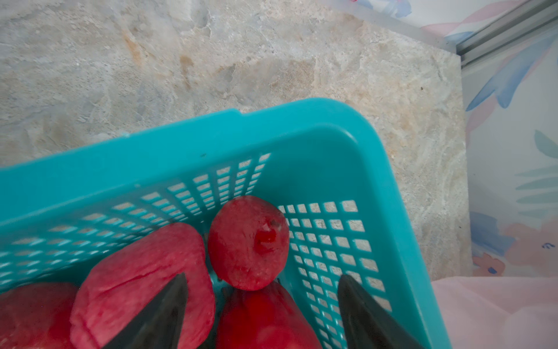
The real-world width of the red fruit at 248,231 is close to 2.1 inches.
